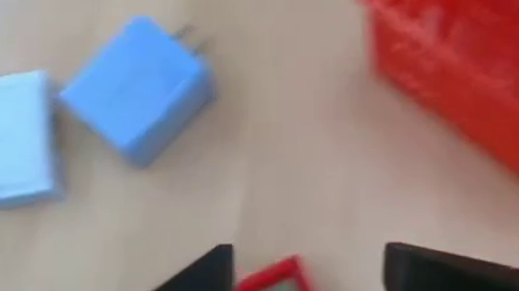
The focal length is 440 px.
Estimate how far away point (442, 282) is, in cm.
7.8
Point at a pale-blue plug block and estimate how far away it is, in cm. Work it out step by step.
Location: (142, 90)
Endpoints: (100, 134), (182, 47)
Size in pixels = sqrt((182 - 100)^2 + (134 - 47)^2) = 120 px
Real size: about 5.4 cm
Depth = focal length * real size / size in pixels = 440 * 5.4 / 120 = 19.8 cm
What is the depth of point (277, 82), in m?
0.225
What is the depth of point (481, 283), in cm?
7.4
